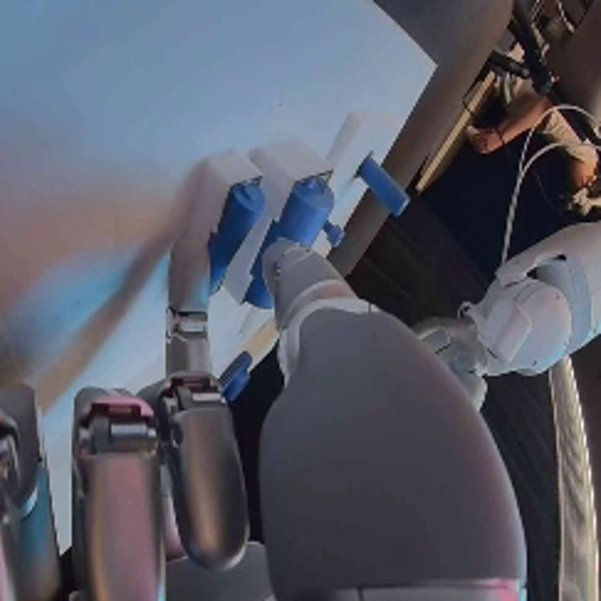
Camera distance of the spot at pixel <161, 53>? Its depth is about 7.2 cm.
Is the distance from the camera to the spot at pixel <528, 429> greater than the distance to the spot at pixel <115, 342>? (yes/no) Yes
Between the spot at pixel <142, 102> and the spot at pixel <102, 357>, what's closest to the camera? The spot at pixel <142, 102> is the nearer one.
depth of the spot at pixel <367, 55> 16.5 cm or so.
